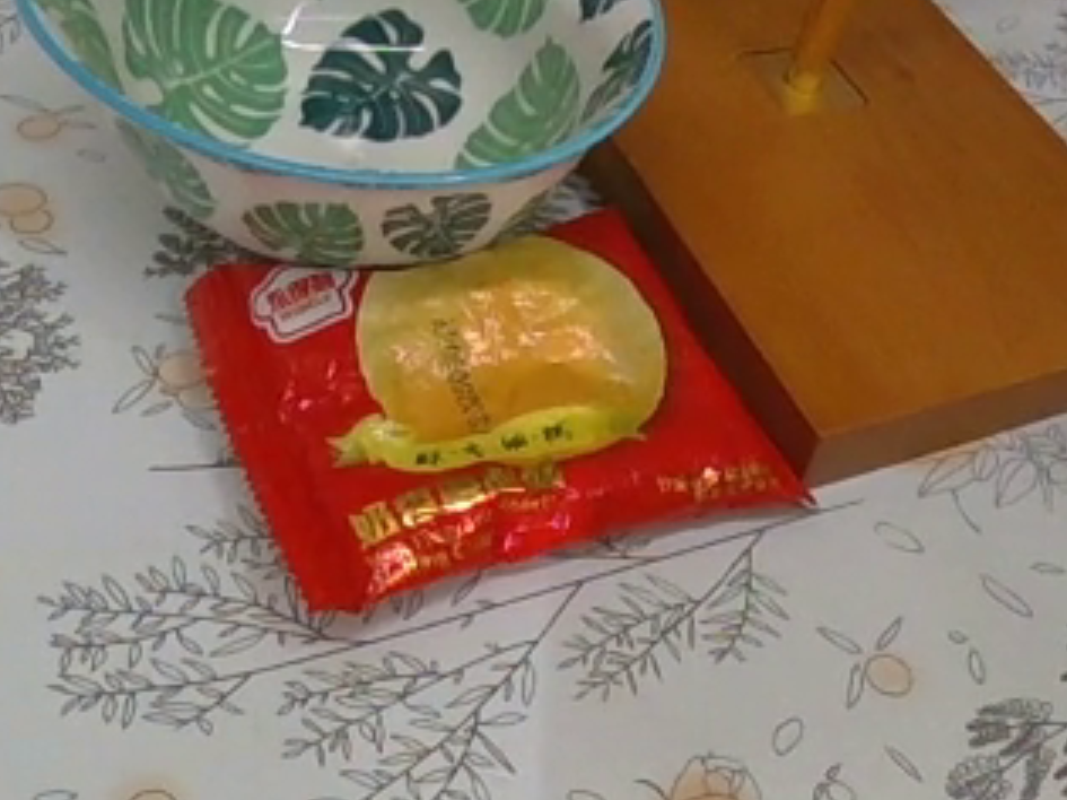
Query: If you were aiming the camera, would you swing it left or right to put the orange-brown board @ column 906, row 269 dead centre?
(a) left (b) right
Result: b
Query: In standard image coordinates, is the x value of the orange-brown board @ column 906, row 269 less than half the image width?
(a) no (b) yes
Result: a
